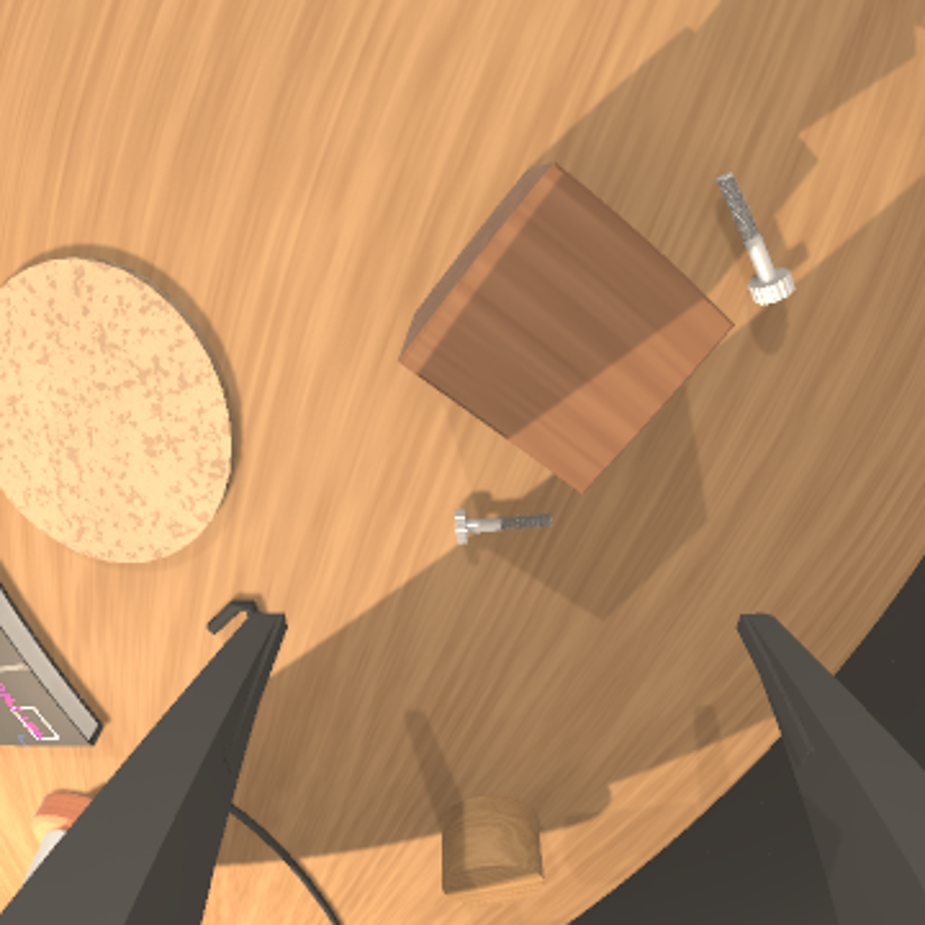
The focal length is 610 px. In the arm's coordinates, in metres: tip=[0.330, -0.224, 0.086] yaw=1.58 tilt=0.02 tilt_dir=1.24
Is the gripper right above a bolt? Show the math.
Bolt: pixel (494, 525)
Where the gripper would land: (502, 495)
Offset right in the image ≈ -0.002 m
Offset up in the image ≈ -0.006 m
Image right, in the arm's axes = (cos(yaw), sin(yaw)) = (cos(1.58), sin(1.58)) = (-0.009, 1.000)
Image up, in the arm's axes = (-sin(yaw), cos(yaw)) = (-1.000, -0.009)
Move = offset right × image right + offset up × image up = -0.002 × (-0.009, 1.000) + (-0.006) × (-1.000, -0.009) = (0.006, -0.002) m
Goal = tip + move = (0.330, -0.224) + (0.006, -0.002) = (0.336, -0.226) m
Length of the move = √(0.006² + (-0.002)²) = 0.006 m
Lined up (within 0.02 m)? 0.006 < 0.02, so yes
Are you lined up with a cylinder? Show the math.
Cylinder: pixel (492, 851)
Where the gripper would land: (502, 495)
Offset right in the image ≈ 0.001 m
Offset up in the image ≈ -0.148 m
Image right, in the arm's axes = (cos(yaw), sin(yaw)) = (cos(1.58), sin(1.58)) = (-0.009, 1.000)
Image up, in the arm's axes = (-sin(yaw), cos(yaw)) = (-1.000, -0.009)
Move = offset right × image right + offset up × image up = 0.001 × (-0.009, 1.000) + (-0.148) × (-1.000, -0.009) = (0.148, 0.002) m
Goal = tip + move = (0.330, -0.224) + (0.148, 0.002) = (0.478, -0.222) m
Length of the move = √(0.148² + 0.002²) = 0.148 m
Lined up (within 0.02 m)? 0.148 ≥ 0.02, so no
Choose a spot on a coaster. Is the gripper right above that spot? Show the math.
Coaster: pixel (101, 409)
Where the gripper would land: (502, 495)
Offset right in the image ≈ -0.116 m
Offset up in the image ≈ 0.030 m
Image right, in the arm's axes = (cos(yaw), sin(yaw)) = (cos(1.58), sin(1.58)) = (-0.009, 1.000)
Image up, in the arm's axes = (-sin(yaw), cos(yaw)) = (-1.000, -0.009)
Move = offset right × image right + offset up × image up = -0.116 × (-0.009, 1.000) + 0.030 × (-1.000, -0.009) = (-0.029, -0.116) m
Goal = tip + move = (0.330, -0.224) + (-0.029, -0.116) = (0.301, -0.340) m
Length of the move = √((-0.029)² + (-0.116)²) = 0.120 m
Lined up (within 0.02 m)? 0.120 ≥ 0.02, so no
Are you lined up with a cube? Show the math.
Cube: pixel (561, 327)
Where the gripper would land: (502, 495)
Offset right in the image ≈ 0.007 m
Offset up in the image ≈ 0.059 m
Image right, in the arm's axes = (cos(yaw), sin(yaw)) = (cos(1.58), sin(1.58)) = (-0.009, 1.000)
Image up, in the arm's axes = (-sin(yaw), cos(yaw)) = (-1.000, -0.009)
Move = offset right × image right + offset up × image up = 0.007 × (-0.009, 1.000) + 0.059 × (-1.000, -0.009) = (-0.059, 0.006) m
Goal = tip + move = (0.330, -0.224) + (-0.059, 0.006) = (0.271, -0.218) m
Length of the move = √((-0.059)² + 0.006²) = 0.059 m
Lined up (within 0.02 m)? 0.059 ≥ 0.02, so no
